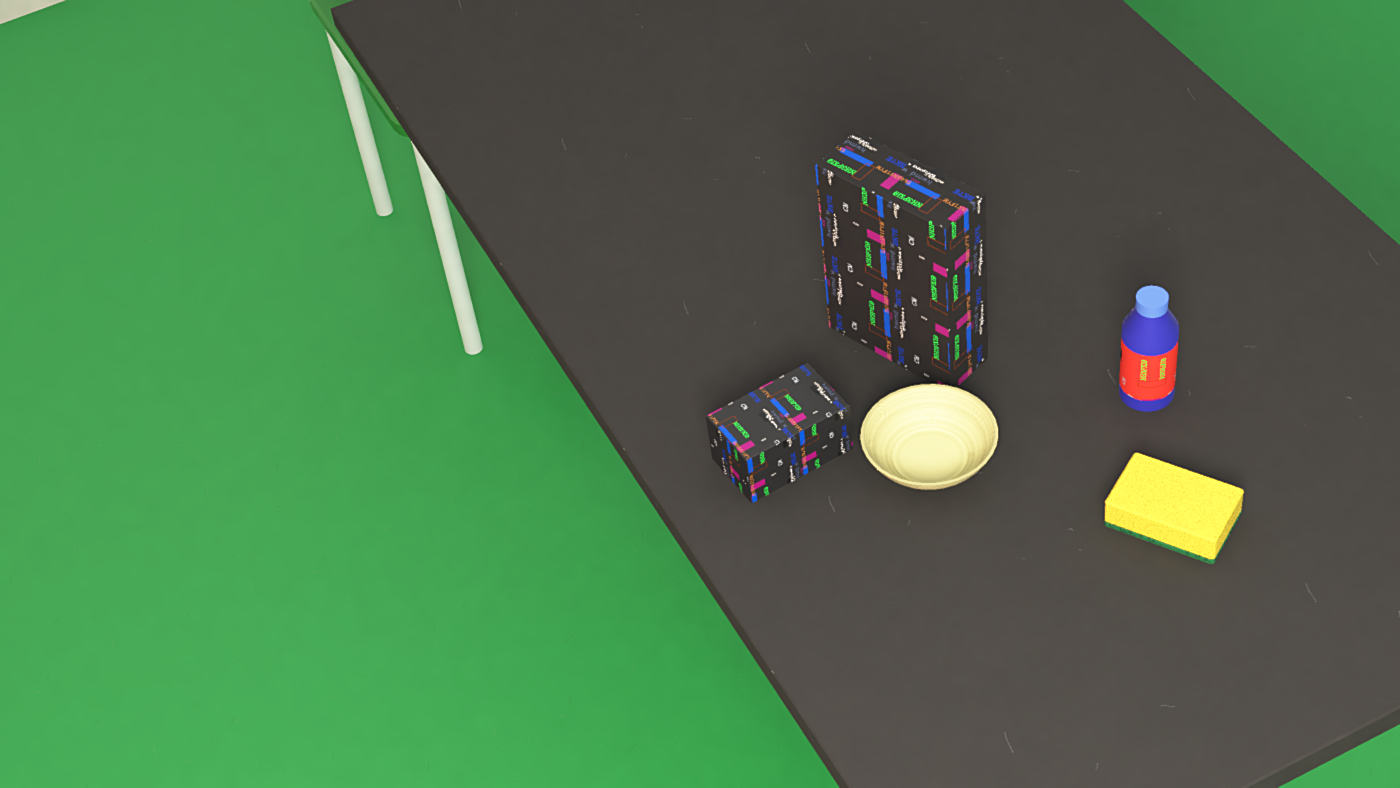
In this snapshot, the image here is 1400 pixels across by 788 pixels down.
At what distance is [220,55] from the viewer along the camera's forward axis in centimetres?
401.6

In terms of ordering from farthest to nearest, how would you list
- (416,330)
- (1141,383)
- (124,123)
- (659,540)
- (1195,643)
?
(124,123), (416,330), (659,540), (1141,383), (1195,643)

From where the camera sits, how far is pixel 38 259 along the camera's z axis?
3.68 meters

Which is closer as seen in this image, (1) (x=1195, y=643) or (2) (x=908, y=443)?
(1) (x=1195, y=643)

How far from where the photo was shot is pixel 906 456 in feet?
7.03

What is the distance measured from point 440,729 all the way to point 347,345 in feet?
2.51

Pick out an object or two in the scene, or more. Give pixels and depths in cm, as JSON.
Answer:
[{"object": "box", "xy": [904, 259], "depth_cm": 211.3}, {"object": "bowl", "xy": [929, 436], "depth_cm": 215.7}]

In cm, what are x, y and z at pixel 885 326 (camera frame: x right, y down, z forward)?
(18.4, -6.7, 220.6)

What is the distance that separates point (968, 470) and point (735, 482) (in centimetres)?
22.3

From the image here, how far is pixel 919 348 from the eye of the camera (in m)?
2.19

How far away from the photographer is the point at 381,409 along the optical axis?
335.6 cm

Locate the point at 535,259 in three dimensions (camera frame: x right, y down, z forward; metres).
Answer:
(-0.178, -0.145, 2.397)

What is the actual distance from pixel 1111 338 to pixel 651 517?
42.08 inches

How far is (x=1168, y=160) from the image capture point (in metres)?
2.40

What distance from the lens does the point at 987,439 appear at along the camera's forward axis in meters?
2.12

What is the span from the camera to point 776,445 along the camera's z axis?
82.38 inches

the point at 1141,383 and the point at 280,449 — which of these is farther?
the point at 280,449

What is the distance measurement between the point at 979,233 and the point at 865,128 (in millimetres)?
430
